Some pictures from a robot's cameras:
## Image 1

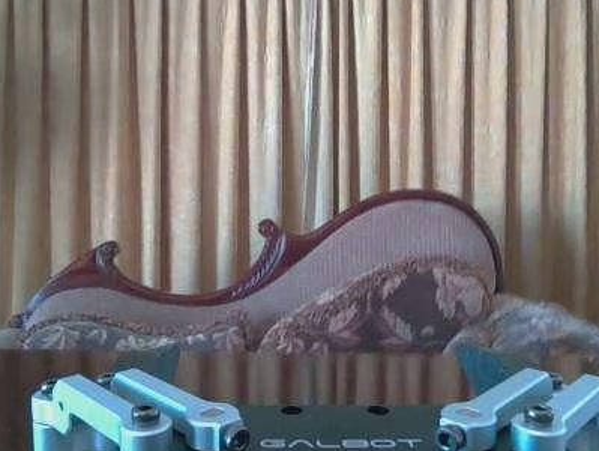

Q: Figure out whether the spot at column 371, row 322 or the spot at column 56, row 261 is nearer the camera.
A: The spot at column 371, row 322.
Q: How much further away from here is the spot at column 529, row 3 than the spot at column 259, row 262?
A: 0.53m.
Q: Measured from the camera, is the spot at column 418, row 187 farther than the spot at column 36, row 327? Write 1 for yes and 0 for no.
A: 1
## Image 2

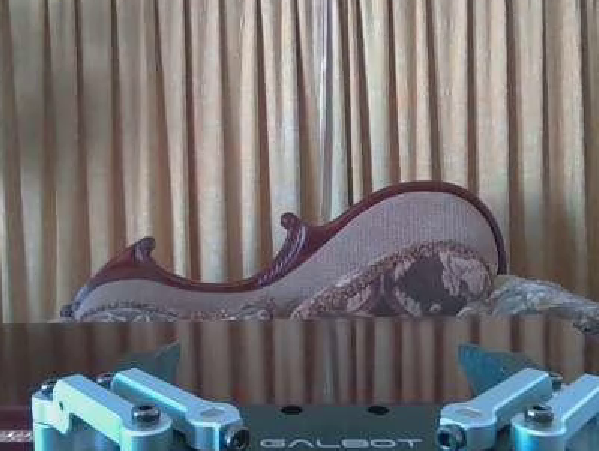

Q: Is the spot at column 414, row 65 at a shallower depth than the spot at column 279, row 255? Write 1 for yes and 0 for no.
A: 0
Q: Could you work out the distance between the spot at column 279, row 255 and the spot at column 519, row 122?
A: 1.37m.
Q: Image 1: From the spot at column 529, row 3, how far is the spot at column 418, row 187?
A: 0.95m.
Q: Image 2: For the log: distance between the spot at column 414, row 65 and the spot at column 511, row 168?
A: 0.67m.
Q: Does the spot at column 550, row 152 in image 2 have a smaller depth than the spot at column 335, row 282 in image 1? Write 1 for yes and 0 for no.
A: 0
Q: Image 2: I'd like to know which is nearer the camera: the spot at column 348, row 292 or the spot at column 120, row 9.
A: The spot at column 348, row 292.
